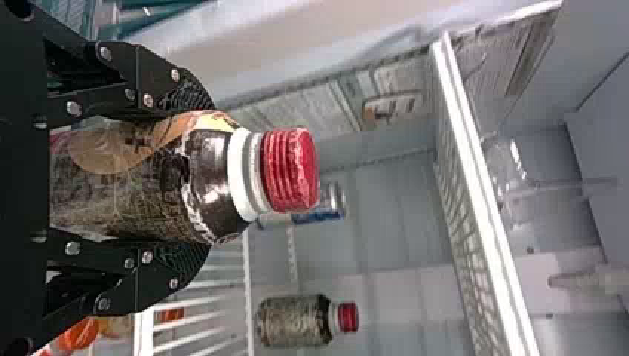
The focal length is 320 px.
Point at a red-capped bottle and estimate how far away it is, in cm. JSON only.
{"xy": [177, 178], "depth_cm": 12.5}
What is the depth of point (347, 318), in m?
0.397
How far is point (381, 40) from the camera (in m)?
0.279
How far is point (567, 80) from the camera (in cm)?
37.4
